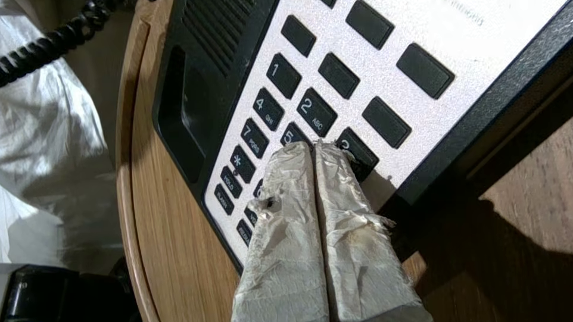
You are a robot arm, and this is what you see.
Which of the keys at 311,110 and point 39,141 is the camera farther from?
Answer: point 39,141
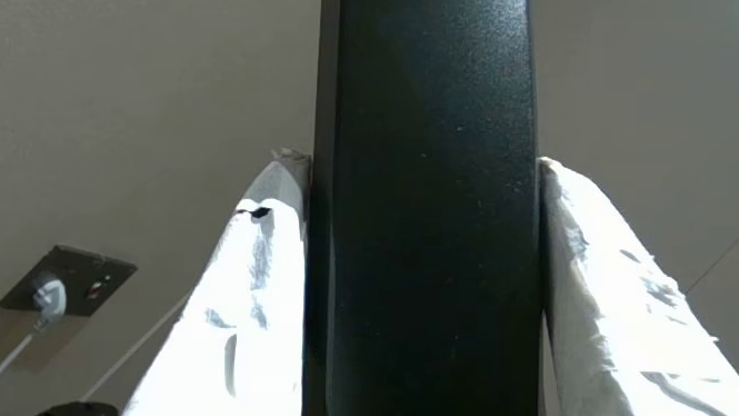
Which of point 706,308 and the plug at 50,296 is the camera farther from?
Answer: point 706,308
